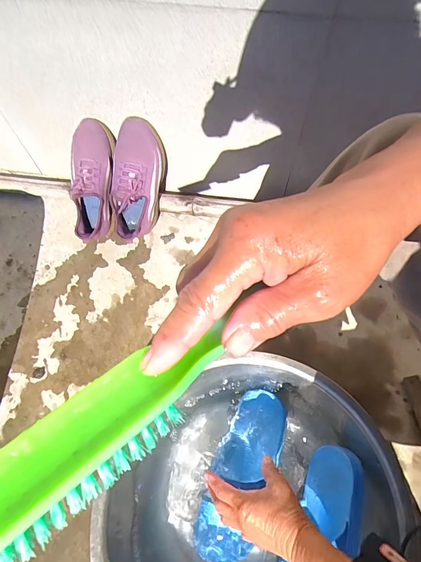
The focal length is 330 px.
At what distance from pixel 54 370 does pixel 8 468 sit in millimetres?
572

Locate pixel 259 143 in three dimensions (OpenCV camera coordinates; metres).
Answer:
(0.093, -0.262, 0.623)

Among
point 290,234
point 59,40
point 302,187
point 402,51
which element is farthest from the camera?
point 302,187

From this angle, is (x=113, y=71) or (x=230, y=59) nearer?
(x=230, y=59)

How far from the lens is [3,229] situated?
76.7cm

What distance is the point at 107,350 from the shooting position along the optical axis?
0.653 meters

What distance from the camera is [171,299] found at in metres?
0.695

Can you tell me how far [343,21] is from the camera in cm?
41.8

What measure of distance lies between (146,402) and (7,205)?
82.6 centimetres

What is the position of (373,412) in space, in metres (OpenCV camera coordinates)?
(0.303, 0.245, 0.611)

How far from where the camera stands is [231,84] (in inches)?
20.62

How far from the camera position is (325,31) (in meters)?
0.443

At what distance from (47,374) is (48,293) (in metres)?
0.173

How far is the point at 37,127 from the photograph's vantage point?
67.8 centimetres

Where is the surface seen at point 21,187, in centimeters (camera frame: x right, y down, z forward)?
(-43.8, -21.7, 76.1)

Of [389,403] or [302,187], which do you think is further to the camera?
[302,187]

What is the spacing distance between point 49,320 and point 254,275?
65.2 centimetres

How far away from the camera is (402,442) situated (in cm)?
58.3

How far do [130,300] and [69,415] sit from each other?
1.858 feet

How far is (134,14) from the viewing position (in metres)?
0.449

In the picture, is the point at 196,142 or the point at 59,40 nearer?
the point at 59,40

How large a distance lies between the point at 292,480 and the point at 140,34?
715 mm

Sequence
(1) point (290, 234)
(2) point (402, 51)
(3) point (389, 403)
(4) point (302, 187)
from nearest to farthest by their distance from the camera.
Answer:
(1) point (290, 234) → (2) point (402, 51) → (3) point (389, 403) → (4) point (302, 187)
